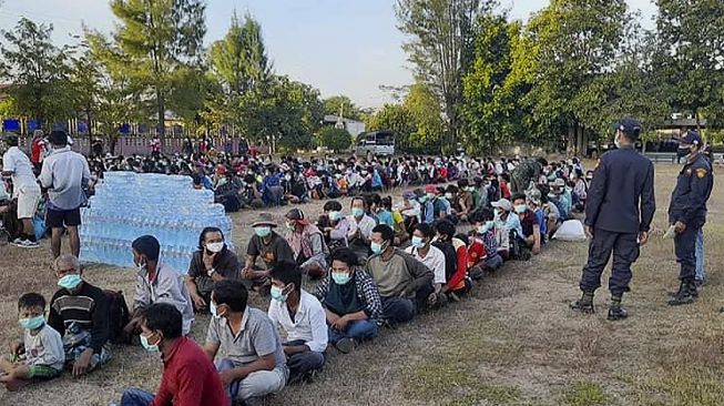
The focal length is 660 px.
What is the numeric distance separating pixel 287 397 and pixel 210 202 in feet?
13.0

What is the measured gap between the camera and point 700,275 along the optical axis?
7.26 metres

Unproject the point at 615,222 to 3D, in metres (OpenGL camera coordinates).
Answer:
(2.21, -0.17, -5.74)

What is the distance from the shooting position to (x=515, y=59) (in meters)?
35.7

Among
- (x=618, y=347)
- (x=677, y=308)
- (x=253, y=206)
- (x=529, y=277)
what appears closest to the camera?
(x=618, y=347)

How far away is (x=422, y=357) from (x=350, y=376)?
703 millimetres

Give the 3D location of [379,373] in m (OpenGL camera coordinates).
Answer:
(0.13, -1.23, -4.74)

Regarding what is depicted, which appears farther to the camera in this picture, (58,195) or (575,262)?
(575,262)

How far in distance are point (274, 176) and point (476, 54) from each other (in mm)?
24236

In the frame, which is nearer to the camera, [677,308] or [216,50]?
[677,308]

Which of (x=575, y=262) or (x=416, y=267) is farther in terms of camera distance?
(x=575, y=262)

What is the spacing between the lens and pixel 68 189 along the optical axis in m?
7.38

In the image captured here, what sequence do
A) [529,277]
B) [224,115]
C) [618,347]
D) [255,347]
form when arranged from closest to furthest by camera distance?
1. [255,347]
2. [618,347]
3. [529,277]
4. [224,115]

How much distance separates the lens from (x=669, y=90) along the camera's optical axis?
1190 inches

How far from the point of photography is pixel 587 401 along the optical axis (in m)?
4.25

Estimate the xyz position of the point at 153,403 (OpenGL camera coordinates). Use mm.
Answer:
(-1051, -1009, -3322)

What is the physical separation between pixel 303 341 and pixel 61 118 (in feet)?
65.1

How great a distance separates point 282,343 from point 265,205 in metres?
10.8

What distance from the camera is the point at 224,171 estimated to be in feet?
48.8

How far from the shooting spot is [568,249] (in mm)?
9734

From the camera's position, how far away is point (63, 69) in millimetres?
21484

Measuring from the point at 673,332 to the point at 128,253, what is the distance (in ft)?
20.2

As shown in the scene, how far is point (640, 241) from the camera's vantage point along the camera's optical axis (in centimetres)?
580
